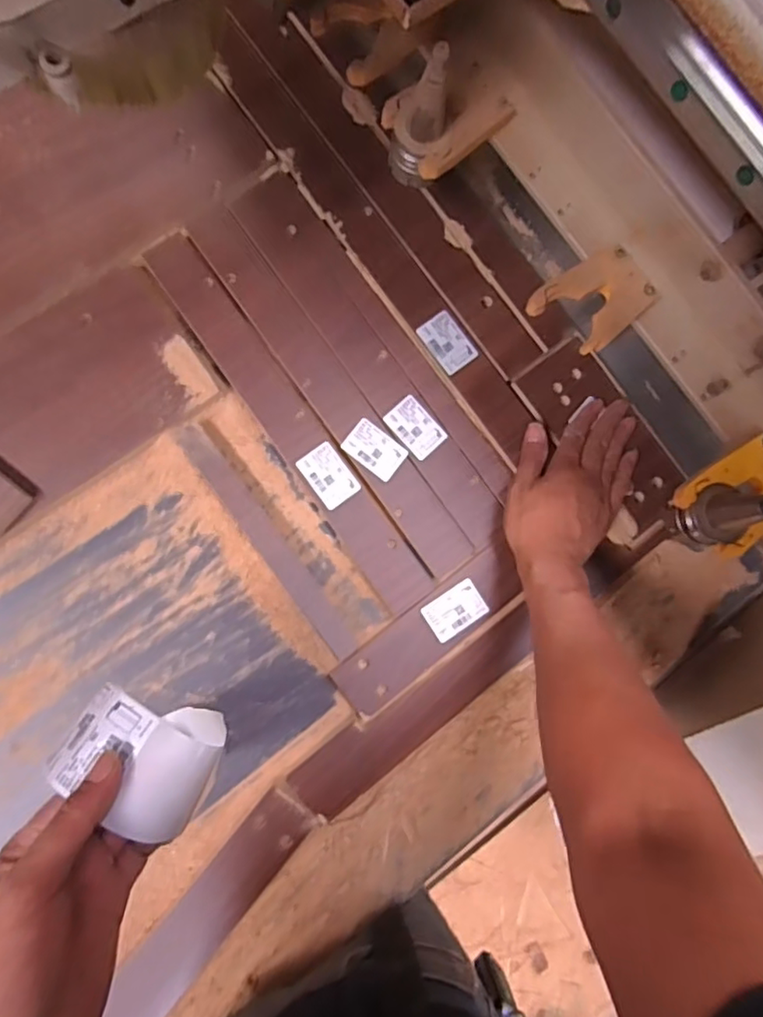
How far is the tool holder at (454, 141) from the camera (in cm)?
48.2
